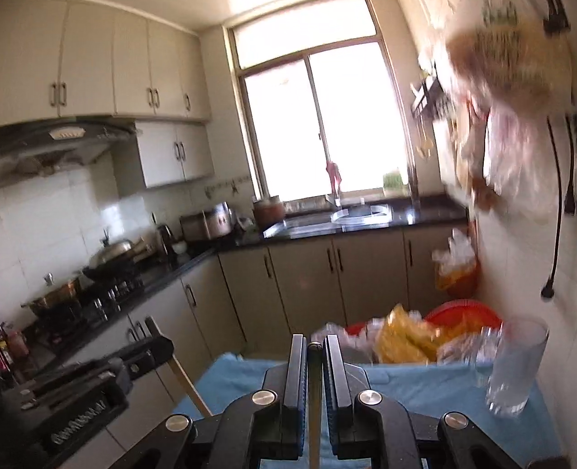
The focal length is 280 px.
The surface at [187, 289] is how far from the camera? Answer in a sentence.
The range from the camera to the surface at [187, 289] is 1.41 m.
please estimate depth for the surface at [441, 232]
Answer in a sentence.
The range from the camera to the surface at [441, 232] is 1.22 m.
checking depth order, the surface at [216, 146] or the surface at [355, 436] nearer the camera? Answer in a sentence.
Between the surface at [216, 146] and the surface at [355, 436], the lens is nearest to the surface at [355, 436].
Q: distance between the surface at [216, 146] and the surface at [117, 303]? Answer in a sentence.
Going straight from the surface at [216, 146] to the surface at [117, 303] covers 1.49 m.
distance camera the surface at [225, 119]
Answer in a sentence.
Relative to the camera, the surface at [225, 119] sits at a depth of 2.05 m.
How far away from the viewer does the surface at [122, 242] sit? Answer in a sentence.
The distance from the camera to the surface at [122, 242] is 1.26 m.
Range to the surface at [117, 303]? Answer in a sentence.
From the viewpoint of this photo, the surface at [117, 303] is 1.05 m away.
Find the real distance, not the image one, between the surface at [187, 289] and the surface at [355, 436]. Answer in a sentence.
distance from the surface at [187, 289] to the surface at [355, 436] is roughly 1.48 m
